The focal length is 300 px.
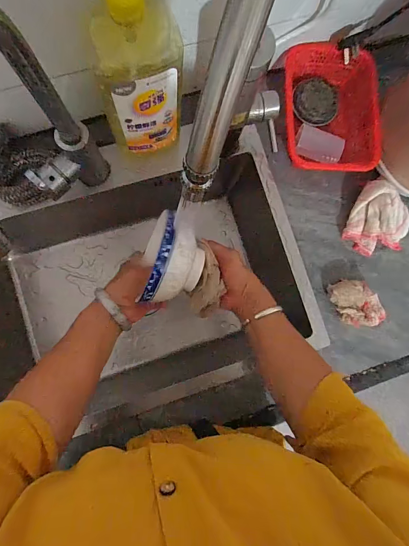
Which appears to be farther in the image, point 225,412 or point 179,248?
point 225,412

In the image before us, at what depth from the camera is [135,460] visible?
277mm

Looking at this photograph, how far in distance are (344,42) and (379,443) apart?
55.5cm

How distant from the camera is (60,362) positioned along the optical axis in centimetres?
33.5

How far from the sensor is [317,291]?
50.7cm

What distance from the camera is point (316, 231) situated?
508 millimetres

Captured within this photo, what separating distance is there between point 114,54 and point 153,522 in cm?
46.2

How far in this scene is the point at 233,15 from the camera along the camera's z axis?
13.8 centimetres

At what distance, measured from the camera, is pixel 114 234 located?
66.8 centimetres

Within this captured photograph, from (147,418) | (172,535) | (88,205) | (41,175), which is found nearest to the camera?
(172,535)

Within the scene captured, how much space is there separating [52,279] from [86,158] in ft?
1.032

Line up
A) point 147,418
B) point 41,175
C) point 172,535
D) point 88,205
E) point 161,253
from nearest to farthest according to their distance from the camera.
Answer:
1. point 172,535
2. point 161,253
3. point 41,175
4. point 147,418
5. point 88,205

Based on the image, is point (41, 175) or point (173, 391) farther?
point (173, 391)

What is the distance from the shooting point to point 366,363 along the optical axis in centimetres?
50.8

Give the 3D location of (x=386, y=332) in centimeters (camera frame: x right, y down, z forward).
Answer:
(30.8, 10.1, 51.2)

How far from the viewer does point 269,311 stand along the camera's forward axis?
0.412m

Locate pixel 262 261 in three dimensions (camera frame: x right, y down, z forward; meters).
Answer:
(0.131, -0.026, 0.673)

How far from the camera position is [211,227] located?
27.02 inches

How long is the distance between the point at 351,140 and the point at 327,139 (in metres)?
0.039

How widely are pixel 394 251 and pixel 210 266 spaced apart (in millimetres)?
341

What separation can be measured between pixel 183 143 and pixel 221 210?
217 millimetres

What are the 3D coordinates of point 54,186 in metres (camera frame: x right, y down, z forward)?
(-0.207, -0.119, 0.400)

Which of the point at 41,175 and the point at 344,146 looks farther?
the point at 344,146
